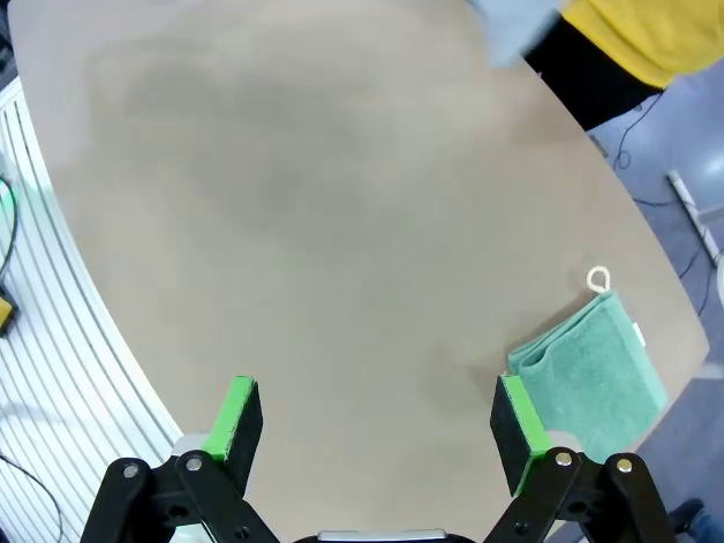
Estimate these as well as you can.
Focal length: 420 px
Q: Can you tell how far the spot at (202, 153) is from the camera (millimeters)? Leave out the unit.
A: 430
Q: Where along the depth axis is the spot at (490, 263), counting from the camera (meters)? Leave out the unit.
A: 0.435
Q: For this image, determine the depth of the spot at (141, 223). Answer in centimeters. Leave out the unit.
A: 41.3
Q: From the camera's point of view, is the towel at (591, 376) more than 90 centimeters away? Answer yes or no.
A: No
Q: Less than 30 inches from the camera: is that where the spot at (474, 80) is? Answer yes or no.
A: Yes
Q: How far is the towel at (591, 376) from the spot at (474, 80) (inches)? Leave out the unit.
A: 14.9
